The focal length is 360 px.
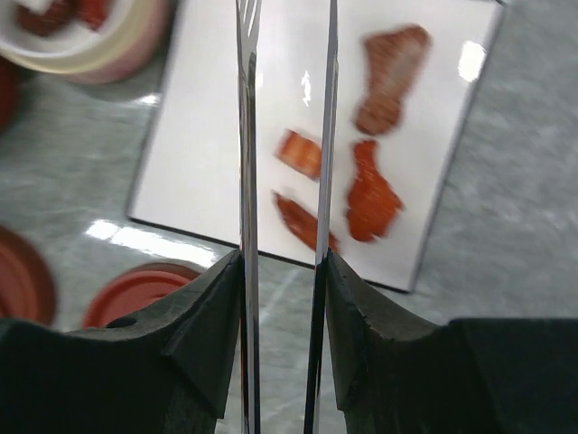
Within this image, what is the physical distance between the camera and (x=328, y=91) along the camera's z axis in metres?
0.257

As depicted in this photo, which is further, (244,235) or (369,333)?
(244,235)

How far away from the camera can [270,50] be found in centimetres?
25.1

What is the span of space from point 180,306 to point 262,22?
0.226 meters

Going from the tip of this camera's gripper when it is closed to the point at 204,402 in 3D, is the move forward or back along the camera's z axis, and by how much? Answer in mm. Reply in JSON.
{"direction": "back", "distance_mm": 62}

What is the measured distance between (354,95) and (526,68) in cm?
13.8

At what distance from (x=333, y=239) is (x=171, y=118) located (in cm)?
14.6

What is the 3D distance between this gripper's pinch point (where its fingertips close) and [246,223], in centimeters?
11.7

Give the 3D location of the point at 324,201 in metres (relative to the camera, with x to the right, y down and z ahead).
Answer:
(0.021, -0.010, 0.265)

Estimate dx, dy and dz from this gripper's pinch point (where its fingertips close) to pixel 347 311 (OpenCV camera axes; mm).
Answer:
(18, 4, -65)

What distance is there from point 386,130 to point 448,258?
0.116 meters

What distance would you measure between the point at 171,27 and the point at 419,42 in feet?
0.577

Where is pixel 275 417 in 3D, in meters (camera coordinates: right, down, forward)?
(-0.017, 0.170, 0.297)

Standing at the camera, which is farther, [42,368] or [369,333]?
[369,333]

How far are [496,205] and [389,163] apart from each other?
98mm

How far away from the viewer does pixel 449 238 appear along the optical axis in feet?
0.931

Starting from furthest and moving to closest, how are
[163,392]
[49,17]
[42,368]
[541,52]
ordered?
[541,52]
[49,17]
[163,392]
[42,368]

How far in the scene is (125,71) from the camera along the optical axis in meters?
0.247

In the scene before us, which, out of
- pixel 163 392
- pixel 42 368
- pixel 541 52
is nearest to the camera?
pixel 42 368

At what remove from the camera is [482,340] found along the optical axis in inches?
1.27

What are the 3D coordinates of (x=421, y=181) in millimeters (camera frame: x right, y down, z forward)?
(93, -25, 262)

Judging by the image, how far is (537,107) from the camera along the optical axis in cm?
27.4

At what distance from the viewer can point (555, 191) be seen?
0.282 meters

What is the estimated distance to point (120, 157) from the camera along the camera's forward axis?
0.269m

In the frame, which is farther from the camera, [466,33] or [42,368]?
[466,33]

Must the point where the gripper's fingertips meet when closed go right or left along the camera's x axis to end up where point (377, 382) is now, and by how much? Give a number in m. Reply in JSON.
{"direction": "right", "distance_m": 0.018}

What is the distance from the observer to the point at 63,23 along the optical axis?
237 millimetres
